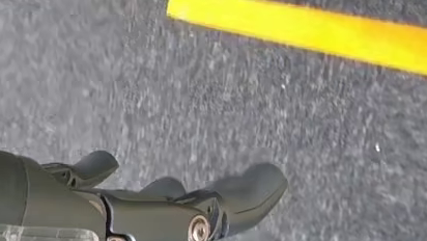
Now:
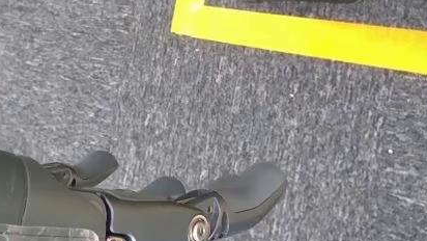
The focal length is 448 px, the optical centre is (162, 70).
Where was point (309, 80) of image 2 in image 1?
[301, 72]
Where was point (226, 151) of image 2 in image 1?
[215, 138]
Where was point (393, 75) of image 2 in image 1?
[386, 72]
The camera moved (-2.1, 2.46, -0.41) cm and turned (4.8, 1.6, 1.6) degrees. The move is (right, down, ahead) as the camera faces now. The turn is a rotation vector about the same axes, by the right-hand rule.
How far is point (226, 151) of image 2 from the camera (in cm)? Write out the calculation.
Same point in image 1: (215, 138)
Lens distortion: small
Without the rotation = (215, 138) rotated by (-4.8, -1.6, -1.6) degrees = (206, 175)
Shift in y = 175 - 151 = 24 px
Pixels from centre = 175 - 70 = 105 px
Depth = (focal length * move down - pixels from centre * move ahead) / shift = (448 * 2.46 - 105 * (-0.41)) / 24 = (1102.08 - (-43.05)) / 24 = 1145.13 / 24 = 47.7 cm
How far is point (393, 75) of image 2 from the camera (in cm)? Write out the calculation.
Same point in image 1: (386, 72)
Lens distortion: small
Without the rotation = (386, 72) rotated by (-4.8, -1.6, -1.6) degrees = (372, 103)
Shift in y = 103 - 75 = 28 px
Pixels from centre = 103 - 70 = 33 px
Depth = (focal length * move down - pixels from centre * move ahead) / shift = (448 * 2.46 - 33 * (-0.41)) / 28 = (1102.08 - (-13.53)) / 28 = 1115.61 / 28 = 39.8 cm
